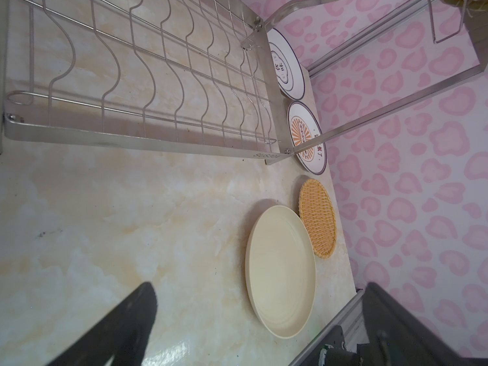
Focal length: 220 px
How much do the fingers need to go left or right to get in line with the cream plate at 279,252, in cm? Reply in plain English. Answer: To line the gripper up with the cream plate at 279,252, it needs to move 4.7 cm to the right.
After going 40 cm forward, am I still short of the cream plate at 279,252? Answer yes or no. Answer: No.
